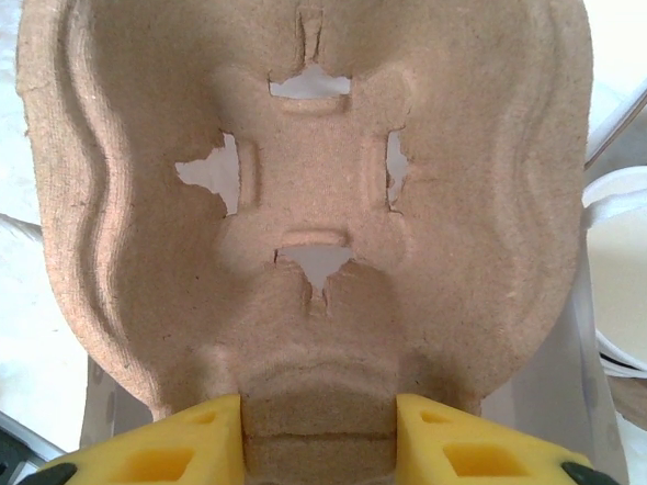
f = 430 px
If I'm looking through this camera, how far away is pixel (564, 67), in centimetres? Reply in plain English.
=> In camera coordinates, pixel (564, 67) has a depth of 8.3 centimetres.
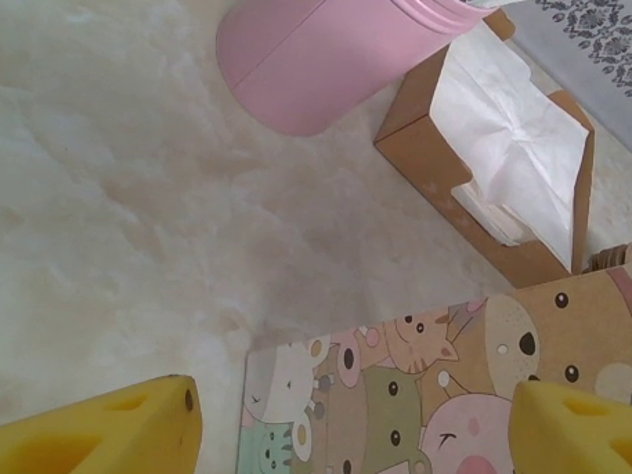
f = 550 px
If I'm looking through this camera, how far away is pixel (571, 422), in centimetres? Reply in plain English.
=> In camera coordinates, pixel (571, 422) has a depth of 7.3 centimetres.
